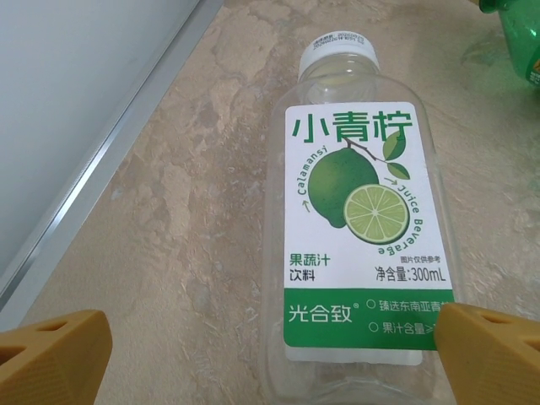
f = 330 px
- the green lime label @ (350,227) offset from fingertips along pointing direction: 1.1 in.
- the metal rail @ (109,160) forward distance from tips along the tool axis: 5.5 in.
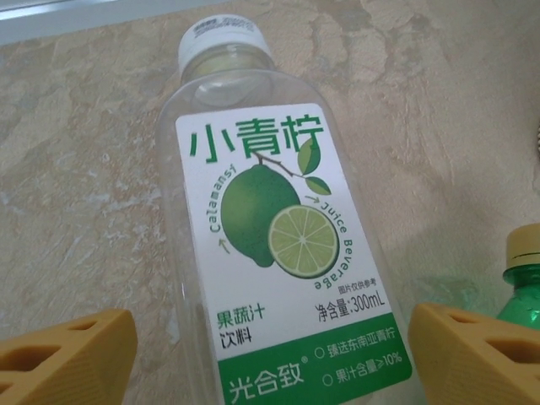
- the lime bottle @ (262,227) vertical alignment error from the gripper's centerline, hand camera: 0.8 in up.
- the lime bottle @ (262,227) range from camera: 3.9 in.
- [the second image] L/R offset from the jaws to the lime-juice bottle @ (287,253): 0.2 in to the right.
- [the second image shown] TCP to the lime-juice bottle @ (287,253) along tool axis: 0.4 in.
